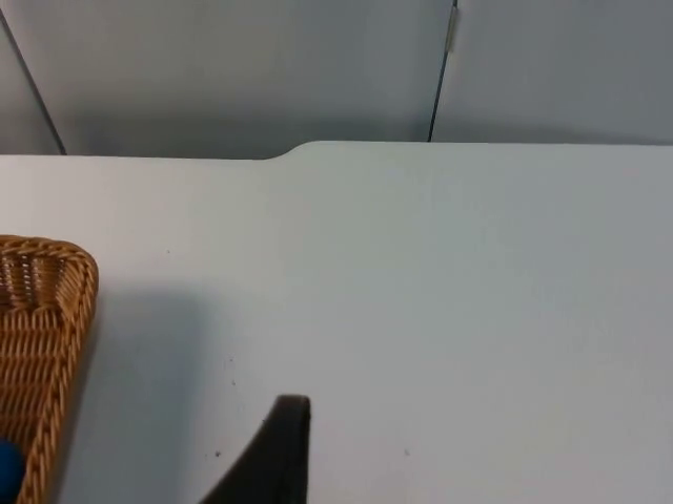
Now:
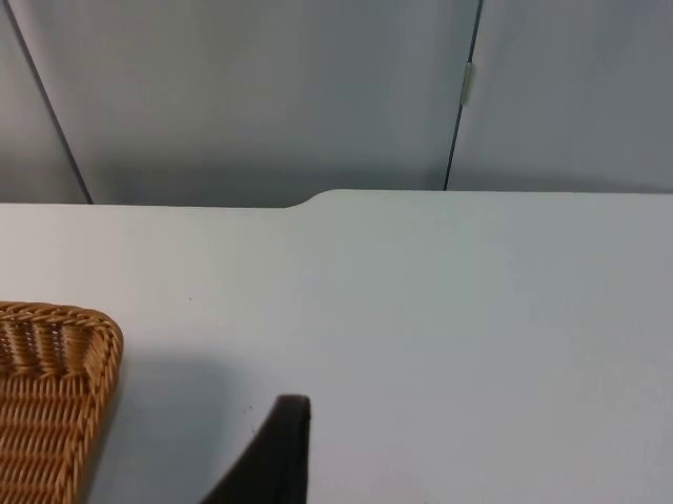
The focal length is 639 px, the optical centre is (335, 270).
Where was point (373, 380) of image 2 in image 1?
[353, 315]
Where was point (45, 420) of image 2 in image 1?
[20, 353]
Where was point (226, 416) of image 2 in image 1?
[204, 350]
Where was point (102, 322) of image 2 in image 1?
[75, 253]
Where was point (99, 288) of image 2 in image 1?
[72, 222]
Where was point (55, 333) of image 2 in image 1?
[25, 266]
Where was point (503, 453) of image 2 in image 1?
[480, 384]
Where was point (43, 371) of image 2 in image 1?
[13, 305]
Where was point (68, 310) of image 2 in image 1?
[39, 241]
